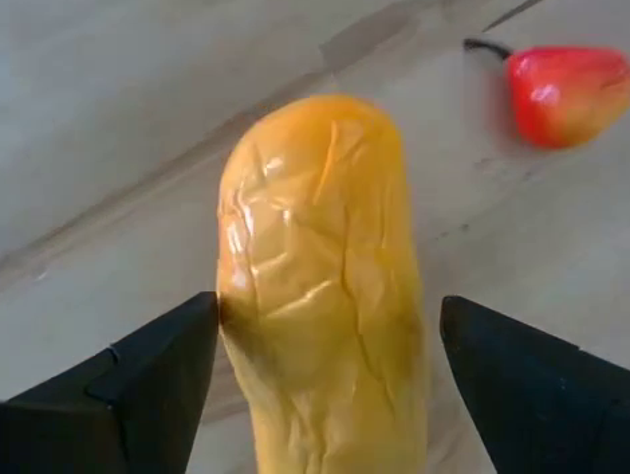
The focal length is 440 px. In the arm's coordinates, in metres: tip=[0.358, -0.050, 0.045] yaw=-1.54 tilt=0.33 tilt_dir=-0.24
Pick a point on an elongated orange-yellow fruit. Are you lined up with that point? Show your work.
Elongated orange-yellow fruit: at (321, 281)
Where the gripper would land: (332, 311)
Error right in the image: about -0.005 m
Error up in the image: about 0.009 m
Image right, in the arm's axes = (cos(yaw), sin(yaw)) = (cos(-1.54), sin(-1.54)) = (0.031, -1.000)
Image up, in the arm's axes = (-sin(yaw), cos(yaw)) = (1.000, 0.031)
Move = error right * image right + error up * image up = -0.005 * (0.031, -1.000) + 0.009 * (1.000, 0.031) = (0.009, 0.005) m
Goal = tip + move = (0.358, -0.050) + (0.009, 0.005) = (0.367, -0.045) m
Distance to move = sqrt(0.009^2 + 0.005^2) = 0.010 m
Lined up (within 0.02 m)? 0.010 < 0.02, so yes
